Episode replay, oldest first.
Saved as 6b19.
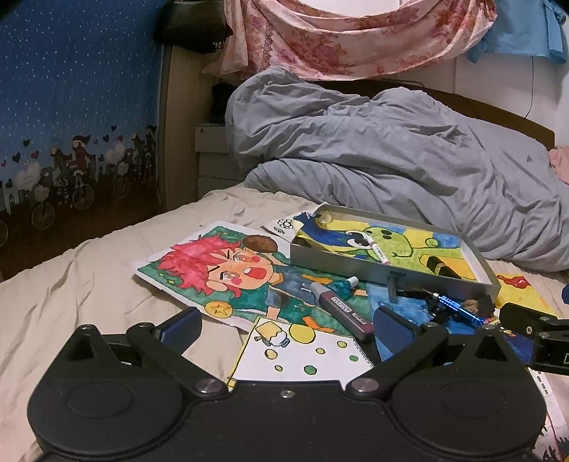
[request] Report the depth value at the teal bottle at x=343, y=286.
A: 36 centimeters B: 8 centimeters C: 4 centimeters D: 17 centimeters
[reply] A
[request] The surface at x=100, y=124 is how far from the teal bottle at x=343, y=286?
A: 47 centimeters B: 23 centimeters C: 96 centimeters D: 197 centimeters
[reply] C
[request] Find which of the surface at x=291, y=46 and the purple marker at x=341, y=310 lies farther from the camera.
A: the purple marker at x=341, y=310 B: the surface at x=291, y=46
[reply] B
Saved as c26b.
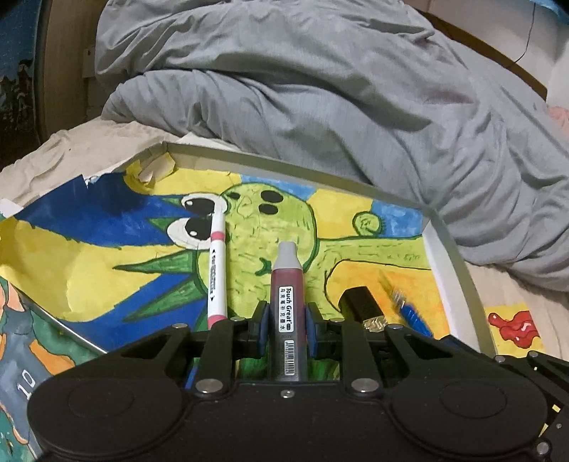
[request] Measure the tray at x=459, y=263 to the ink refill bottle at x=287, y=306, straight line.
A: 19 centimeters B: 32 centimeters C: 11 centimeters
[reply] A
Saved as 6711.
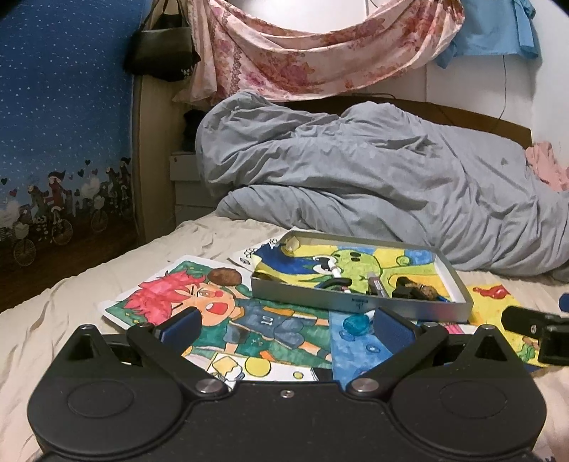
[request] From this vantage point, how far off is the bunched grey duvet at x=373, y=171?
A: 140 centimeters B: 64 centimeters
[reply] B
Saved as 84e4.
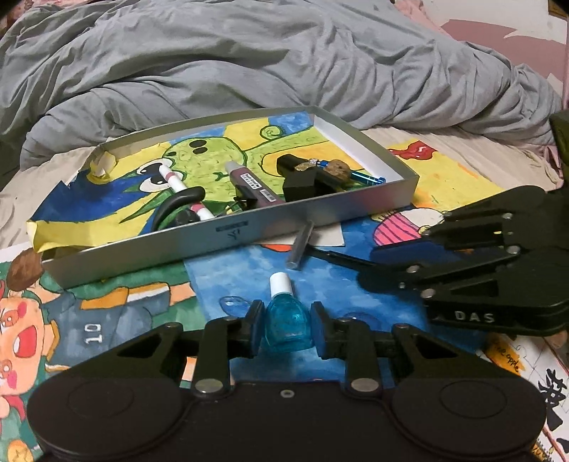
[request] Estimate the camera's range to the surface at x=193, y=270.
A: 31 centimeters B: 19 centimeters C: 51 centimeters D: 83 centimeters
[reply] B
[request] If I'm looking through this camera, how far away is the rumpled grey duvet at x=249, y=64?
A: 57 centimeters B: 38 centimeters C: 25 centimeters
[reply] B
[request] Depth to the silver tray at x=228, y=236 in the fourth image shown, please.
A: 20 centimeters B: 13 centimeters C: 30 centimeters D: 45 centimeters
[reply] A
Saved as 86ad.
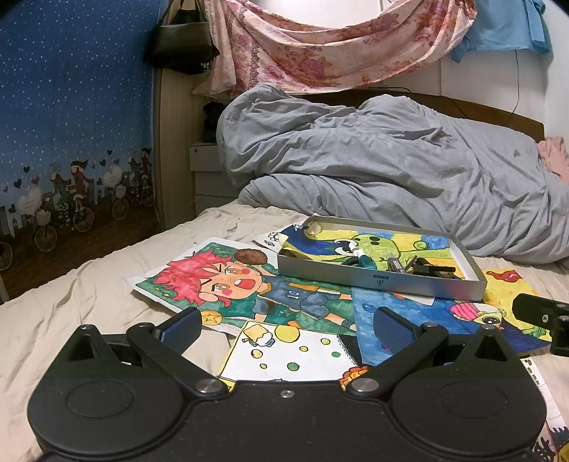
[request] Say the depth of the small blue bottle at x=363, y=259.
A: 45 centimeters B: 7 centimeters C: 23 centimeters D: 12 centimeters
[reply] A
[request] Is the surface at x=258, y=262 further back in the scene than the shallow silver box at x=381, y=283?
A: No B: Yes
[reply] B
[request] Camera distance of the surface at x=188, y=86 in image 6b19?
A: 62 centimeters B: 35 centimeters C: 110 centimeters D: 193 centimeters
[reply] C
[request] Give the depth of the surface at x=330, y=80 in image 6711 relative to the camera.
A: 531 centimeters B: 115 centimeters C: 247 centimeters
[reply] B
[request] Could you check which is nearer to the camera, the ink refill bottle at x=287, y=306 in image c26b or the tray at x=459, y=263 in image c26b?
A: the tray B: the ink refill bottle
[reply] B
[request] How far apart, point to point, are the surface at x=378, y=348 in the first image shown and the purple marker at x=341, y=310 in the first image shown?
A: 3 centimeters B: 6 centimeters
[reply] B
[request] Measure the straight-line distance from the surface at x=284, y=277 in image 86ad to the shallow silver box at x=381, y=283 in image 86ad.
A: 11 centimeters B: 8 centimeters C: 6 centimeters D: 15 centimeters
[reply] D
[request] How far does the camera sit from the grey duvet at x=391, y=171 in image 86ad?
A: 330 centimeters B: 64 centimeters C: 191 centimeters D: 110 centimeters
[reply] B
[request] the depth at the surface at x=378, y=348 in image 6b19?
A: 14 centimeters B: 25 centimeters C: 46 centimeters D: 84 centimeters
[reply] B
